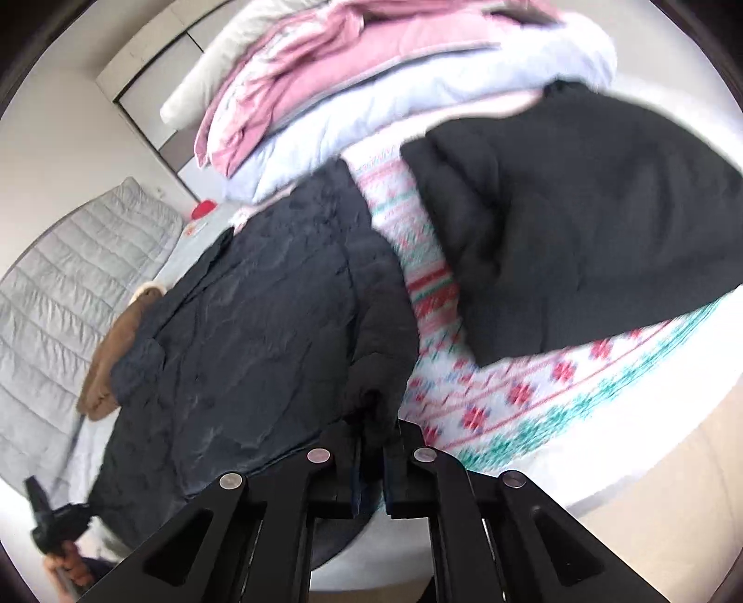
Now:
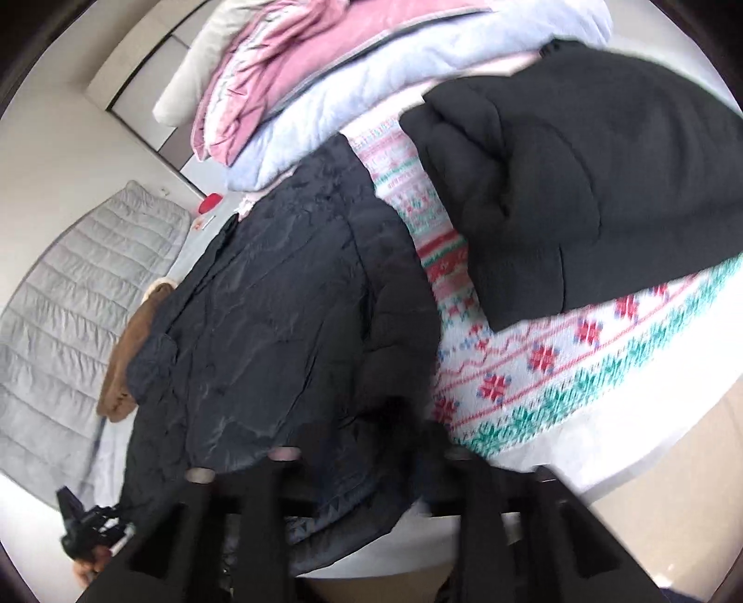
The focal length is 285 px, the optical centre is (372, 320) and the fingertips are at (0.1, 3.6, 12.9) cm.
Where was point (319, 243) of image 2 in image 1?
[314, 266]
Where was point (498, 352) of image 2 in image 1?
[479, 386]
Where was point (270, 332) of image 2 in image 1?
[263, 349]
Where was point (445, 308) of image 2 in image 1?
[433, 342]
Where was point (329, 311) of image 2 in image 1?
[319, 331]
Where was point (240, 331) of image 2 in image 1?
[233, 346]
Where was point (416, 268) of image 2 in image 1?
[401, 293]
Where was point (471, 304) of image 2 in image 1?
[457, 339]
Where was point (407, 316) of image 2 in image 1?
[389, 334]
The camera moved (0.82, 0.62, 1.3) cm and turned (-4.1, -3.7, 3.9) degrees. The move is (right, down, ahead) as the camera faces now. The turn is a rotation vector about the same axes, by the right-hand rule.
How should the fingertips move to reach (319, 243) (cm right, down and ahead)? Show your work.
Match in image 1: (314, 266)
Lens distortion: small
With the camera's turn undone = (314, 266) rotated by (4.1, 3.7, -3.9) degrees = (328, 249)
Parallax in x = 328 − 319 = 9 px, too small to triangulate
Estimated depth ≈ 28.8 cm
Right of the camera ≈ -5.6 cm
Down from the camera ≈ -8.2 cm
Offset = (right, down, depth) − fingertips = (-5.6, -8.2, 28.8) − (0.1, 3.6, 12.9) = (-5.7, -11.8, 15.9) cm
Between the fingers? no
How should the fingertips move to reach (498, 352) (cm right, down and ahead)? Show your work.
Match in image 1: (479, 386)
Lens distortion: small
With the camera's turn undone = (479, 386) rotated by (4.1, 3.7, -3.9) degrees = (503, 358)
Parallax in y = 358 − 352 = 6 px, too small to triangulate
Estimated depth ≈ 14.8 cm
Right of the camera ≈ 7.0 cm
Down from the camera ≈ 1.8 cm
Offset = (right, down, depth) − fingertips = (7.0, 1.8, 14.8) − (0.1, 3.6, 12.9) = (6.9, -1.8, 1.9) cm
Between the fingers? no
